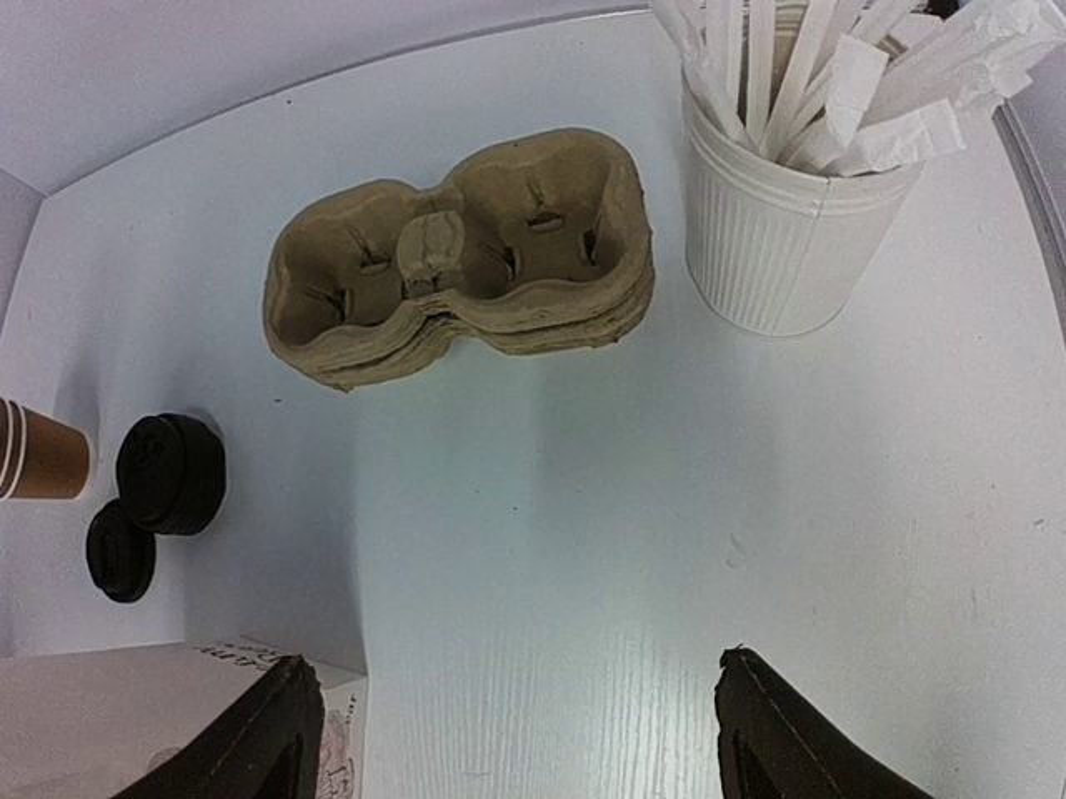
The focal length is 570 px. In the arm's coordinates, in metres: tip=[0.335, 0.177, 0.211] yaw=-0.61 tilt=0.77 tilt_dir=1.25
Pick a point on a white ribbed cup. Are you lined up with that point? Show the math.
White ribbed cup: at (783, 240)
Where the gripper would land, going straight down: (623, 596)
Offset right in the image: about 0.085 m
Offset up in the image: about 0.142 m
Image right, in the arm's axes = (cos(yaw), sin(yaw)) = (cos(-0.61), sin(-0.61)) = (0.820, -0.573)
Image up, in the arm's axes = (-sin(yaw), cos(yaw)) = (0.573, 0.820)
Move = offset right * image right + offset up * image up = 0.085 * (0.820, -0.573) + 0.142 * (0.573, 0.820) = (0.151, 0.068) m
New position = tip + move = (0.335, 0.177) + (0.151, 0.068) = (0.486, 0.245) m
Distance to move = sqrt(0.151^2 + 0.068^2) = 0.166 m
Lined up (within 0.02 m)? 0.166 >= 0.02, so no
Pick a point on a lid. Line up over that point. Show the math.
Lid: at (120, 550)
Where the gripper would land, going straight down: (623, 596)
Offset right in the image: about -0.388 m
Offset up in the image: about 0.013 m
Image right, in the arm's axes = (cos(yaw), sin(yaw)) = (cos(-0.61), sin(-0.61)) = (0.820, -0.573)
Image up, in the arm's axes = (-sin(yaw), cos(yaw)) = (0.573, 0.820)
Move = offset right * image right + offset up * image up = -0.388 * (0.820, -0.573) + 0.013 * (0.573, 0.820) = (-0.311, 0.233) m
New position = tip + move = (0.335, 0.177) + (-0.311, 0.233) = (0.024, 0.410) m
Distance to move = sqrt((-0.311)^2 + 0.233^2) = 0.389 m
Already lined up (within 0.02 m)? 0.389 >= 0.02, so no
